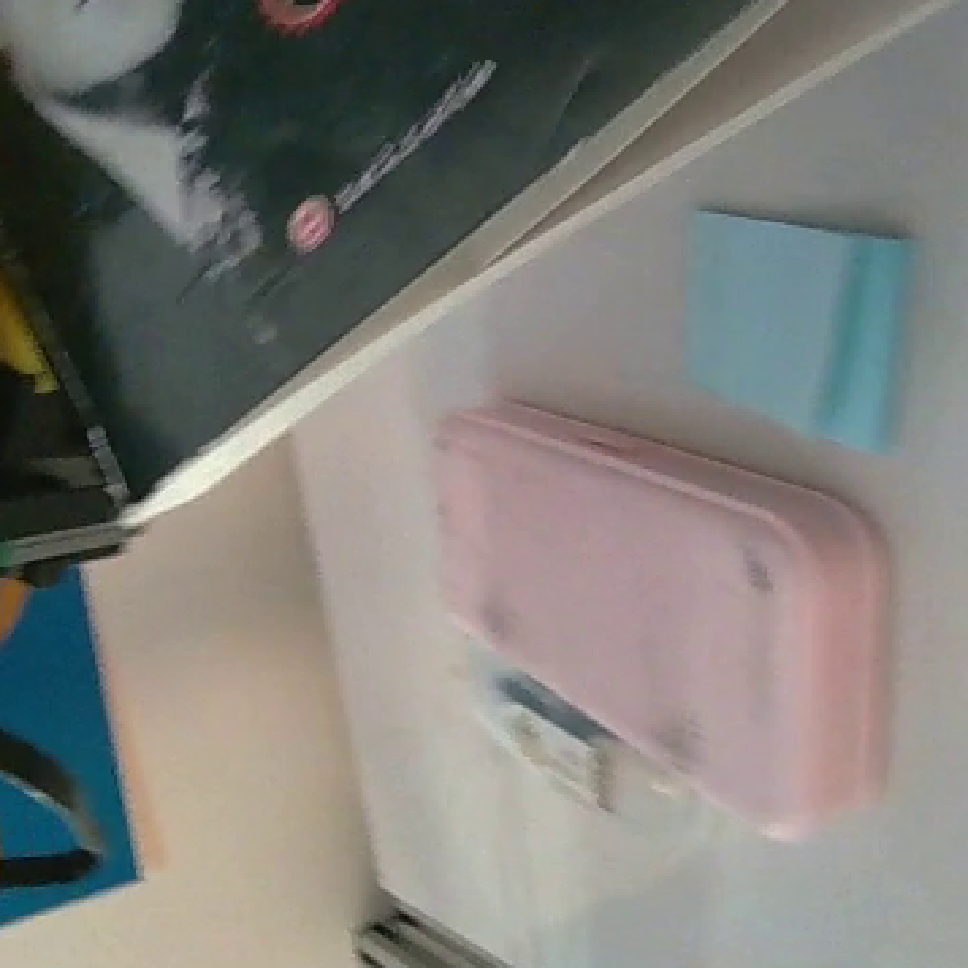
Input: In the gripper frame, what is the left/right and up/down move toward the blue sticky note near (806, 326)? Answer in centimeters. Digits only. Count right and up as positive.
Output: 7.3, -2.4
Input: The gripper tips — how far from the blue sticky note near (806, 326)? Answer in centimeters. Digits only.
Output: 20.3
